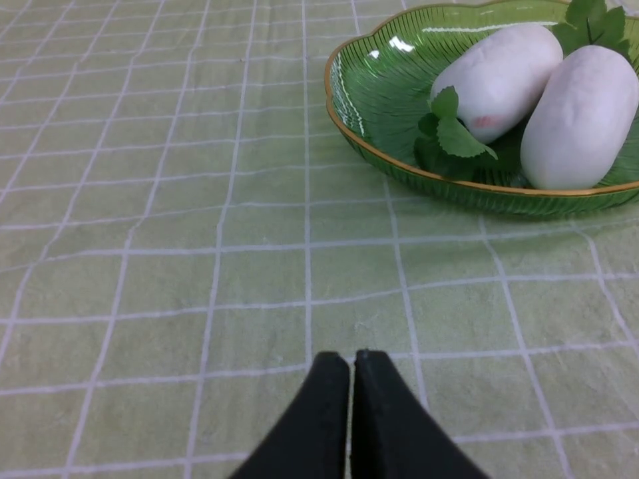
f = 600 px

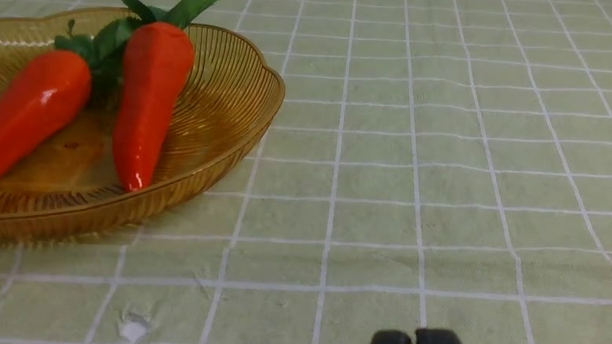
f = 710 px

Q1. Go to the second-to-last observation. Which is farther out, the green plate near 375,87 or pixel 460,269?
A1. green plate near 375,87

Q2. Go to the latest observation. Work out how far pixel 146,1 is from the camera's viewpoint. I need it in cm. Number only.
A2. 67.9

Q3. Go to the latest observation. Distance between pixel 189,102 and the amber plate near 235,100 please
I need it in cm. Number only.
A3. 4.0

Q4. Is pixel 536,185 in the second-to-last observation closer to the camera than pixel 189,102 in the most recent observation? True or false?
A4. True.

